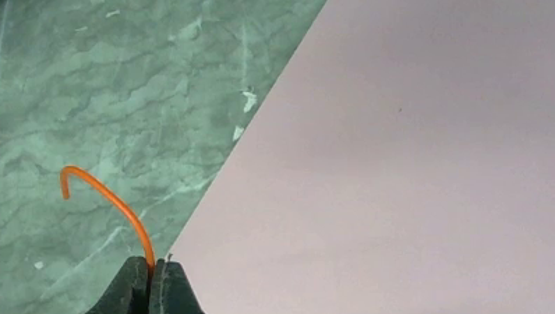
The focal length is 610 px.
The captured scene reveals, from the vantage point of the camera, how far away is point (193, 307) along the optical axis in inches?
4.10

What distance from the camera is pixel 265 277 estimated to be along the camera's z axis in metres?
0.28

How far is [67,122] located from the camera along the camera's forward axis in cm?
28.8

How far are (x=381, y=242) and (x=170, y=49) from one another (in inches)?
5.21

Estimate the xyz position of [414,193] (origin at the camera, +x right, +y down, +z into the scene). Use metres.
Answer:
(0.060, 0.017, 0.282)

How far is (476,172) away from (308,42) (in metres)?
0.09

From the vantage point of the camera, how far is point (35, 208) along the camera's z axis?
286mm

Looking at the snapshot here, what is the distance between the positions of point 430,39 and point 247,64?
0.08m

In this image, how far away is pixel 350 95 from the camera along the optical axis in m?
0.28

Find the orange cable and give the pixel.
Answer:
(120, 205)

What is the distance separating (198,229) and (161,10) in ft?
0.35

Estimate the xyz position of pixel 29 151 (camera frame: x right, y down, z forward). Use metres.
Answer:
(-0.123, -0.003, 0.287)

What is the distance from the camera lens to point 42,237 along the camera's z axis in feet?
0.94

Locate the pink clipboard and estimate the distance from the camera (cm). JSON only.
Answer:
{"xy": [485, 145], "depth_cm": 28.3}

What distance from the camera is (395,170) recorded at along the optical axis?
0.928 ft

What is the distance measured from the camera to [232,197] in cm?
28.3
